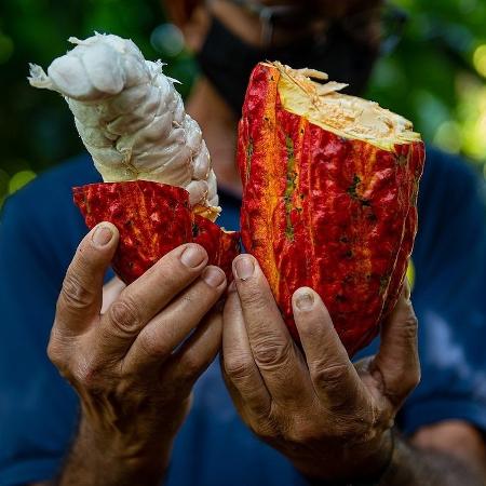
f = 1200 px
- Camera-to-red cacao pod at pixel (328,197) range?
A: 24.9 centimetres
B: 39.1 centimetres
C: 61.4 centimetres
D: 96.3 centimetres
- C
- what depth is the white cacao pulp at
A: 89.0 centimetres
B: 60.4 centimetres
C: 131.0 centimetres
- B
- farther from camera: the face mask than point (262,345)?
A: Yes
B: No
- A
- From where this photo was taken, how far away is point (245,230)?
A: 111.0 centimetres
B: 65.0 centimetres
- B
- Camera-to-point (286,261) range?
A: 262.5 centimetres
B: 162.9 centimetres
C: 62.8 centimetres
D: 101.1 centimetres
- C
